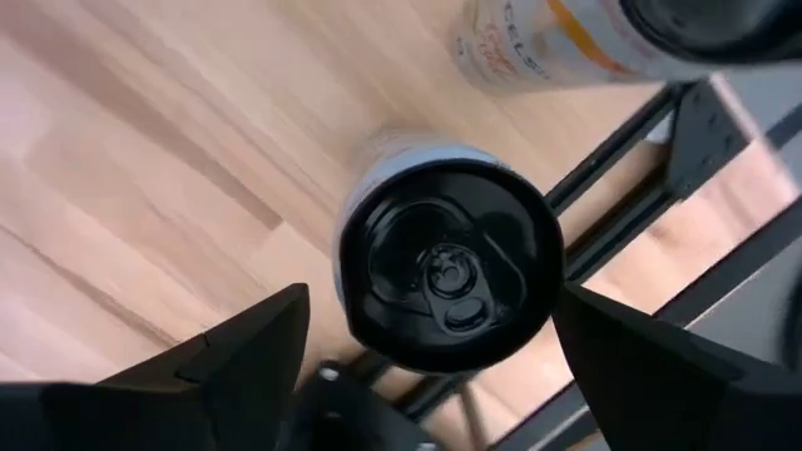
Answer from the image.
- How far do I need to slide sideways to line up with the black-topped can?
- Right by 0.7 centimeters
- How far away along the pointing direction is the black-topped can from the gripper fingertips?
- 0.6 centimeters
